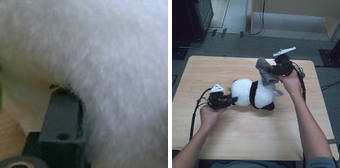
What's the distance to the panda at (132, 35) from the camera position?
About 10.2 cm.
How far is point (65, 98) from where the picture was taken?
About 9.3 cm.
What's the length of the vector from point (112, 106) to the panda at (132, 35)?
About 2.3 cm.
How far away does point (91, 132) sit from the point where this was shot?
About 9.4 cm.
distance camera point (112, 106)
About 9.2 cm.
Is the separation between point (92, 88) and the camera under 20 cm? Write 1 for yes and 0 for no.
1
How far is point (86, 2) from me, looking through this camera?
About 10.2 cm.
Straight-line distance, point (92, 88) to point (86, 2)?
About 2.6 cm.
